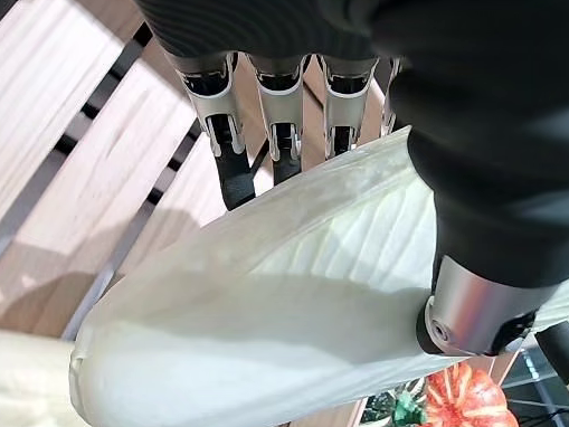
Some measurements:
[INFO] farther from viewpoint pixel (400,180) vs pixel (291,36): Pixel (400,180)
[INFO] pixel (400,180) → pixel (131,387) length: 0.113 m
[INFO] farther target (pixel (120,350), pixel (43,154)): Pixel (43,154)
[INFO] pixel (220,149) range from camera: 0.157 m
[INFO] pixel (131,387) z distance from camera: 0.122 m
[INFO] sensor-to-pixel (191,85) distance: 0.136 m
